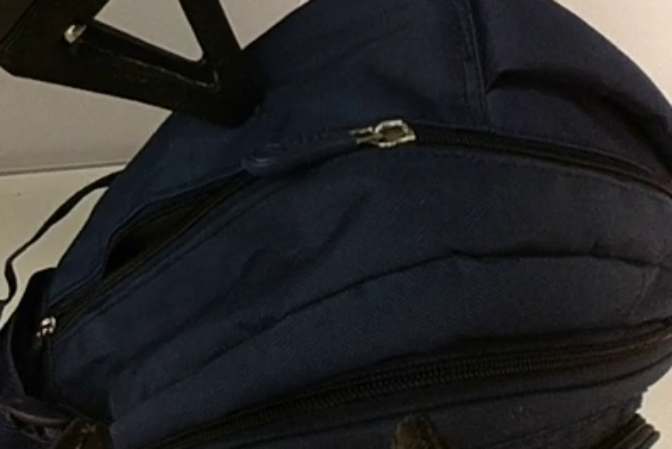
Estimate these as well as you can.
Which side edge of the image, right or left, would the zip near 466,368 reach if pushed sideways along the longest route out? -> Left.
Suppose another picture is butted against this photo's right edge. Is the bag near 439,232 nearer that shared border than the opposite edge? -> Yes.
